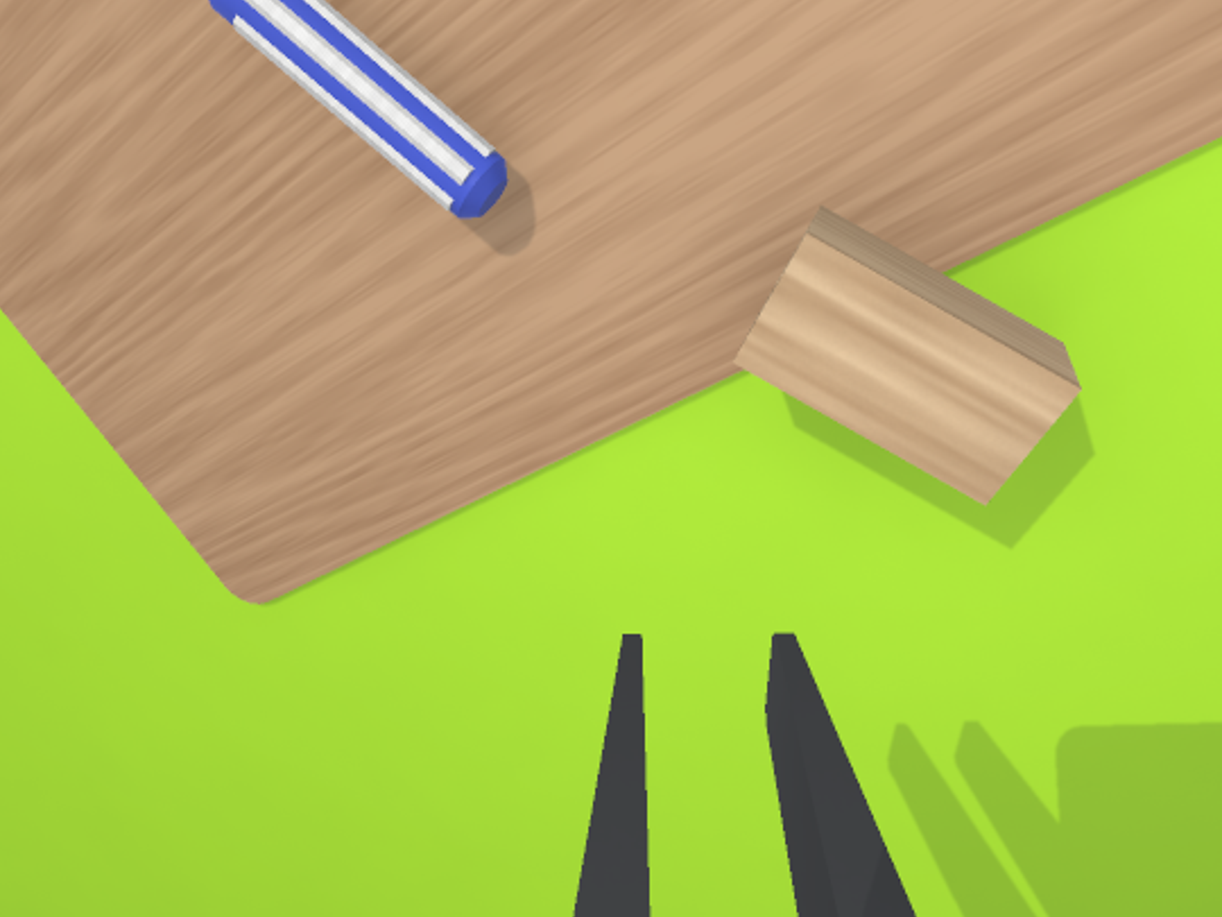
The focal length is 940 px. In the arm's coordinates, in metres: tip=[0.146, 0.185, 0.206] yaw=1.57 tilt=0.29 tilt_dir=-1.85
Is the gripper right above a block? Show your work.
Block: at (908, 358)
Going straight down, the gripper lands at: (801, 381)
Offset right in the image ≈ 0.023 m
Offset up in the image ≈ 0.018 m
Image right, in the arm's axes = (cos(yaw), sin(yaw)) = (cos(1.57), sin(1.57)) = (0.001, 1.000)
Image up, in the arm's axes = (-sin(yaw), cos(yaw)) = (-1.000, 0.001)
Move = offset right · image right + offset up · image up = 0.023 · (0.001, 1.000) + 0.018 · (-1.000, 0.001) = (-0.018, 0.023) m
Goal = tip + move = (0.146, 0.185) + (-0.018, 0.023) = (0.128, 0.208) m
Length of the move = √((-0.018)² + 0.023²) = 0.029 m
Lined up (within 0.02 m)? 0.029 ≥ 0.02, so no
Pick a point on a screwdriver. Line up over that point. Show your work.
Screwdriver: at (363, 87)
Going straight down, the gripper lands at: (801, 381)
Offset right in the image ≈ -0.090 m
Offset up in the image ≈ 0.062 m
Image right, in the arm's axes = (cos(yaw), sin(yaw)) = (cos(1.57), sin(1.57)) = (0.001, 1.000)
Image up, in the arm's axes = (-sin(yaw), cos(yaw)) = (-1.000, 0.001)
Move = offset right · image right + offset up · image up = -0.090 · (0.001, 1.000) + 0.062 · (-1.000, 0.001) = (-0.062, -0.090) m
Goal = tip + move = (0.146, 0.185) + (-0.062, -0.090) = (0.084, 0.095) m
Length of the move = √((-0.062)² + (-0.090)²) = 0.109 m
Lined up before the move (within 0.02 m)? 0.109 ≥ 0.02, so no
